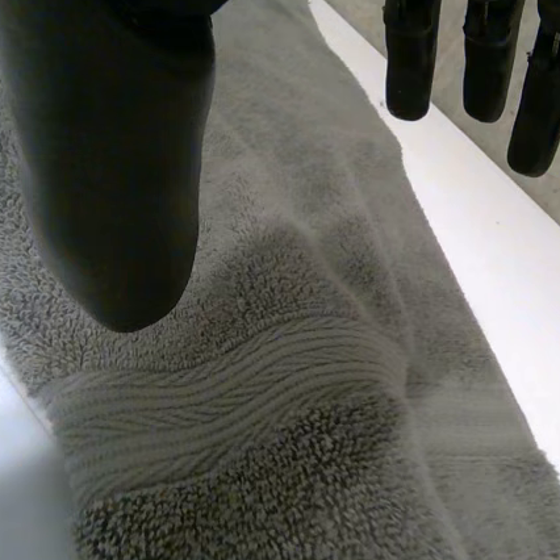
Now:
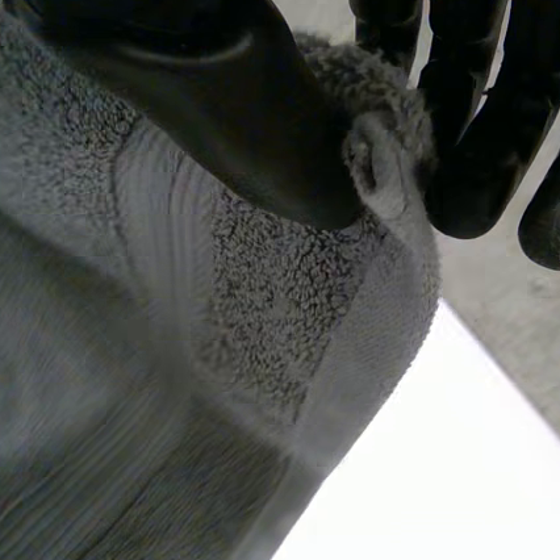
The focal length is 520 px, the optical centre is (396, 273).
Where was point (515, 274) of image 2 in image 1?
out of view
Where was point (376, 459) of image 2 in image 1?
out of view
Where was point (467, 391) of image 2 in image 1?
out of view
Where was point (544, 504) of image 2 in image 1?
out of view
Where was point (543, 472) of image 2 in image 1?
out of view
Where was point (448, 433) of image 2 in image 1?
out of view
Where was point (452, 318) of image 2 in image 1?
out of view
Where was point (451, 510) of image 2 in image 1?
out of view
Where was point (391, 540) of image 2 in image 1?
out of view
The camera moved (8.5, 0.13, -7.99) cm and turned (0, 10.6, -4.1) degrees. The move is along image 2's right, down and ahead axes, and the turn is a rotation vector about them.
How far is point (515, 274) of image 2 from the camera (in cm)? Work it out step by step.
Same point in image 1: out of view, so can't triangulate
Depth ≈ 66.3 cm
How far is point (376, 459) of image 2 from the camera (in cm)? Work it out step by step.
Same point in image 1: out of view, so can't triangulate
Depth ≈ 39.2 cm
